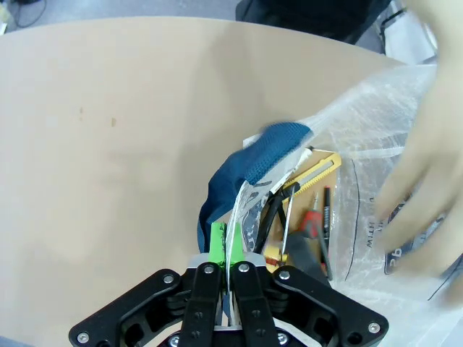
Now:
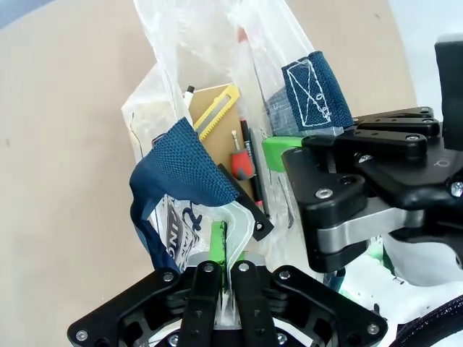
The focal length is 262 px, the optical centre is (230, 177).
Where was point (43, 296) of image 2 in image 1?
[75, 282]
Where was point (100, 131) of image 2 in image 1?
[216, 149]
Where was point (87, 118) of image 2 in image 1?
[207, 133]
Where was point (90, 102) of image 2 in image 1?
[215, 120]
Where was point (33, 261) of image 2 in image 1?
[85, 242]
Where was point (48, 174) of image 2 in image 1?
[146, 166]
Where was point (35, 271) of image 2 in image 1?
[81, 253]
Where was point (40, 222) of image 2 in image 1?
[114, 208]
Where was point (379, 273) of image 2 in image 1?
out of view
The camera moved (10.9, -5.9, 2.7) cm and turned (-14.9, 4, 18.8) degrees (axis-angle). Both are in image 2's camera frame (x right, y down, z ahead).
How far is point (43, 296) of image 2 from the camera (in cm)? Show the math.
Same point in image 1: (75, 282)
Lens distortion: too large to triangulate
Depth ≈ 34.0 cm
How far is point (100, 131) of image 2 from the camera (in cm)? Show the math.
Same point in image 1: (216, 149)
Lens distortion: too large to triangulate
Depth ≈ 33.8 cm
